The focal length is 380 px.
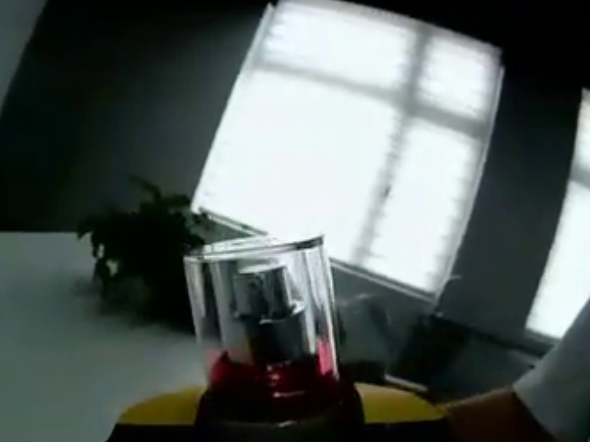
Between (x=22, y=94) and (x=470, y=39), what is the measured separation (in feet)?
12.737

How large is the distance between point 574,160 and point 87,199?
12.001 feet

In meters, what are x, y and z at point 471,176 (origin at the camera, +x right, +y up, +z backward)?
(1.163, 0.287, -2.271)

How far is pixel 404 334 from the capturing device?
2.244 metres

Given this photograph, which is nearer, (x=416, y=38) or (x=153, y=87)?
(x=416, y=38)

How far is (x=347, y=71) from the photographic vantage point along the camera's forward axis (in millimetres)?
2421

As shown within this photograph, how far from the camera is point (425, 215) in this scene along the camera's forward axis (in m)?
2.323

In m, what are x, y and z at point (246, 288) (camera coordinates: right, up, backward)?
(-0.012, -0.017, -0.092)

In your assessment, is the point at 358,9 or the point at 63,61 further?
the point at 63,61

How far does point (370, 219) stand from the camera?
238.6cm

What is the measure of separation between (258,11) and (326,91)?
838 millimetres

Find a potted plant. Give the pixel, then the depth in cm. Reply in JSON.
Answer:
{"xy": [144, 261], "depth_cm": 90.6}

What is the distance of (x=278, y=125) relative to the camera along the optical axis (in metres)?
2.485

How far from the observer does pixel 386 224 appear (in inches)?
93.25

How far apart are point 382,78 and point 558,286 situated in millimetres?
1887

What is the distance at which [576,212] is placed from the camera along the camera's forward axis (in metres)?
2.088

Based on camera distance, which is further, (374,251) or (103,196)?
(103,196)

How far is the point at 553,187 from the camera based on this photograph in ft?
6.970
